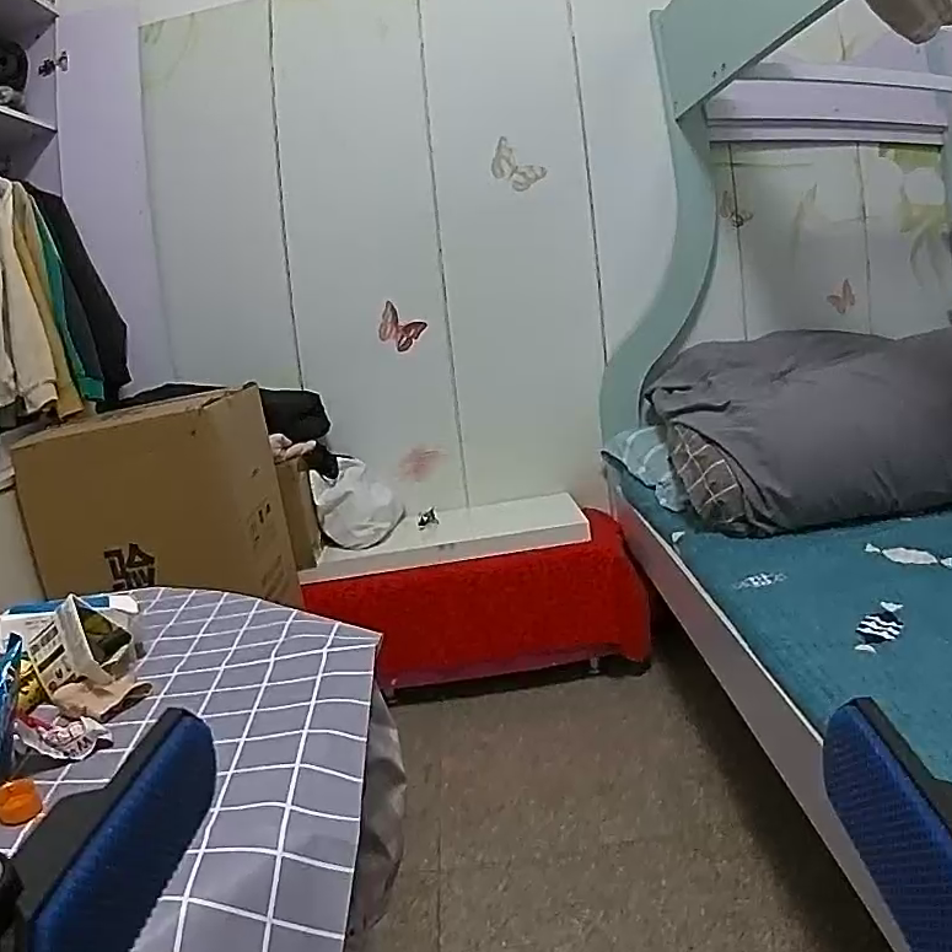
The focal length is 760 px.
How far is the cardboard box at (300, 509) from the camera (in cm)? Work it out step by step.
True size ≈ 24.8 cm
Edge pixels: (291, 461), (311, 567)
Size in the image = √((311 − 291)² + (567 − 461)²) = 108 px
Depth = focal length × true size / size in the image = 760 × 24.8 / 108 = 174.5 cm
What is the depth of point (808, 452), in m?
1.352
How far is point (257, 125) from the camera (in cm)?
171.8
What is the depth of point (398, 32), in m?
1.696
